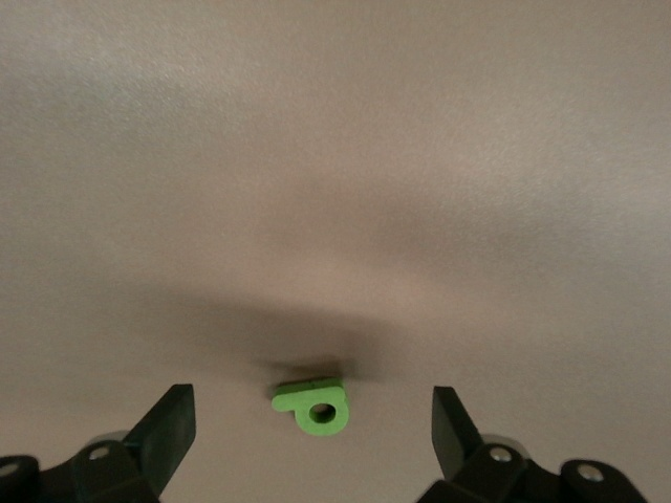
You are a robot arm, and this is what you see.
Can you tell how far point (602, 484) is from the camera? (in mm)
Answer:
Point (602, 484) has a depth from the camera of 91 mm.
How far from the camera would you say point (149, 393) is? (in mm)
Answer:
As far as I can tell, point (149, 393) is 182 mm from the camera.
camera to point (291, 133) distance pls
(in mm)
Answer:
The distance between the lens and point (291, 133) is 156 mm.
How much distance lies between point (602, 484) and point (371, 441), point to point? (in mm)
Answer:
A string stretched from point (602, 484) to point (371, 441) would measure 114 mm.
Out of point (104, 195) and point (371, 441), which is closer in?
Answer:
Between point (104, 195) and point (371, 441), the one that comes first in depth is point (104, 195).
